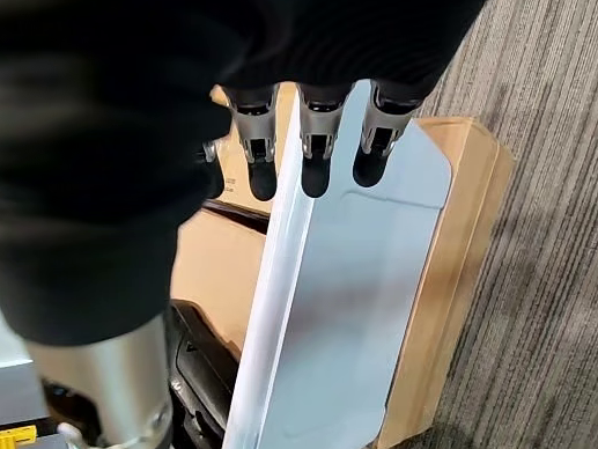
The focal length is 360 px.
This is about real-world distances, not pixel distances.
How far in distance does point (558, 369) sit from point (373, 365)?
0.937 feet

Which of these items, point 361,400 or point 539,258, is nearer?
point 361,400

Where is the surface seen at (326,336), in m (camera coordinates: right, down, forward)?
(0.024, 0.098, 0.311)

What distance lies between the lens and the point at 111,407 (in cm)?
7.1

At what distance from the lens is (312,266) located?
0.27 m

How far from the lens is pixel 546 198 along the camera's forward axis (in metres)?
0.51

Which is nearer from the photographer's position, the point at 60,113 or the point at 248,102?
the point at 60,113

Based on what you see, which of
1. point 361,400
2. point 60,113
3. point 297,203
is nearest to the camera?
point 60,113

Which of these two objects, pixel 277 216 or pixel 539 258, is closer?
pixel 277 216

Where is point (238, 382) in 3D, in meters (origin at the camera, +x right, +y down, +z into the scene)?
(-0.044, 0.115, 0.257)

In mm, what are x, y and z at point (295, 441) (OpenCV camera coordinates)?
(-3, 192, 307)

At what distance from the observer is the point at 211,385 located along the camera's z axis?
1.168 ft

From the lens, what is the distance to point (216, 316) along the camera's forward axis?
42.4 centimetres

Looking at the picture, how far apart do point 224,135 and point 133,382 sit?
0.05 meters

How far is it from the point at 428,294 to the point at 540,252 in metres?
0.19

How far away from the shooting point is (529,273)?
51.7 cm

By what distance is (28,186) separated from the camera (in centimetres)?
4.9

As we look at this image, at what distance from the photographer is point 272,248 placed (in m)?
0.24

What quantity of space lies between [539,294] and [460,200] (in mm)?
197

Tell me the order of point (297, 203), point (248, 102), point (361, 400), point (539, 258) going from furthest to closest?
point (539, 258)
point (361, 400)
point (297, 203)
point (248, 102)

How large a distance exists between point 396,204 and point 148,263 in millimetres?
313

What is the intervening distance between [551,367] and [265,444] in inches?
17.08

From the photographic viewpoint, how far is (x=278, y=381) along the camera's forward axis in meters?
0.27
